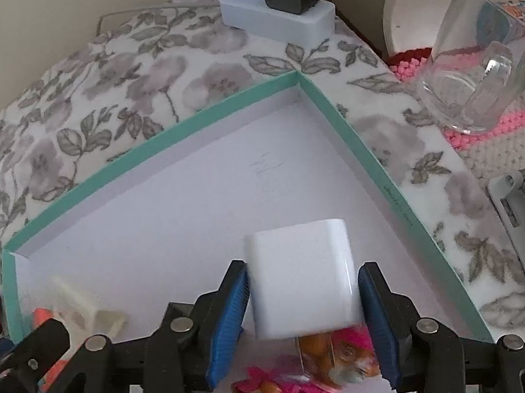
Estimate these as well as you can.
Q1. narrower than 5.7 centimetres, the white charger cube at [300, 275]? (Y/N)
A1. Y

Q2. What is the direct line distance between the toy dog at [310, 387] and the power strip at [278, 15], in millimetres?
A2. 278 millimetres

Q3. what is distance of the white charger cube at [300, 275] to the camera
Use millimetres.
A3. 106 millimetres

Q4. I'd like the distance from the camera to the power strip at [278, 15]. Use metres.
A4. 0.238 metres

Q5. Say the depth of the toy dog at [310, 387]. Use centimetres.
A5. 11.7 centimetres

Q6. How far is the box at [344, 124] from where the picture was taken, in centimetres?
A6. 17.8 centimetres

